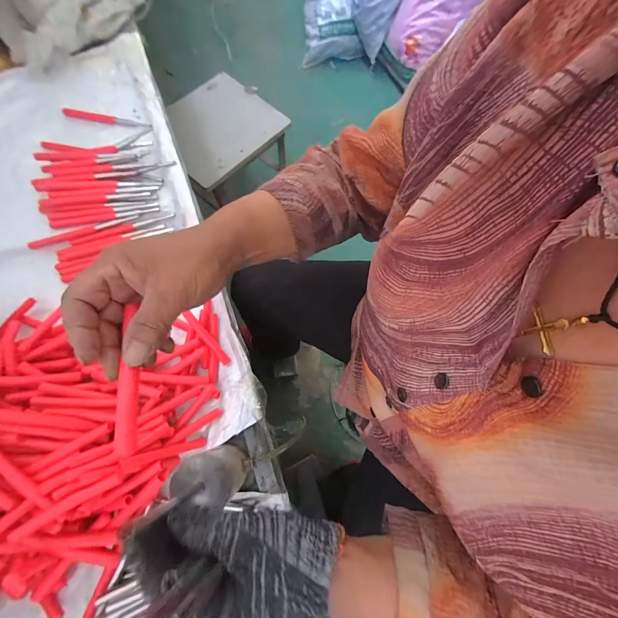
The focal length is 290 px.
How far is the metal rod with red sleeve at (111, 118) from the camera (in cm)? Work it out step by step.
Endpoints: (61, 111), (150, 127)
True span ≈ 17.2 cm
Apparent span = sqrt((150 - 61)^2 + (127 - 111)^2) = 90 px
Depth = focal length * true span / apparent span = 290 * 17.2 / 90 = 55.4 cm
